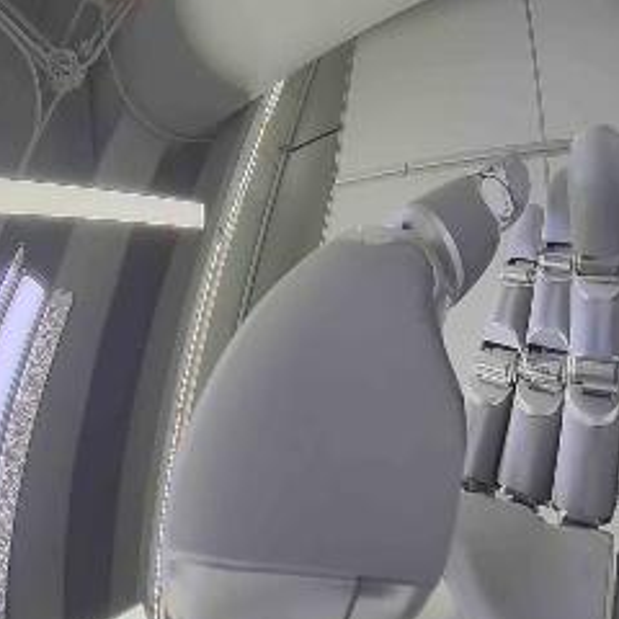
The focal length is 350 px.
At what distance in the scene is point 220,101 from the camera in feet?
5.182

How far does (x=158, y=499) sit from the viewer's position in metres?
1.222

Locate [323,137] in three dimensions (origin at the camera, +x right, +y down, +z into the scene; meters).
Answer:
(0.046, -0.688, 1.720)

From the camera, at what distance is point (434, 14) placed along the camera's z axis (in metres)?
1.281

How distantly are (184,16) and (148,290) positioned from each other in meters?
0.945

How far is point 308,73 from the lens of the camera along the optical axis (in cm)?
204.0

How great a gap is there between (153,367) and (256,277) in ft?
1.931

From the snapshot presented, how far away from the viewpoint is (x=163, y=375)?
1387 mm

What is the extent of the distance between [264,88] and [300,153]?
0.396 metres

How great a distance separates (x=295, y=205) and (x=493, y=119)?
975 mm

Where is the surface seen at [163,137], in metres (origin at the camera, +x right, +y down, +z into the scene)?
(-0.806, -0.692, 1.774)

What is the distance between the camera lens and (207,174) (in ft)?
5.510

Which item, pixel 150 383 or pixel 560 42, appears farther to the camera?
pixel 150 383

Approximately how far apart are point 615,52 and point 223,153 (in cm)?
164.3

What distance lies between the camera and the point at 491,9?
42.46 inches

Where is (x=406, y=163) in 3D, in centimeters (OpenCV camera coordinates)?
(33.4, -42.5, 119.6)

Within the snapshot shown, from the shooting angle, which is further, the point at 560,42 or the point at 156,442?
the point at 156,442

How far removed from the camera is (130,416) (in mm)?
1479

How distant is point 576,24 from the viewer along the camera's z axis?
2.675ft

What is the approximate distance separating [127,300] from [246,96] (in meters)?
0.882
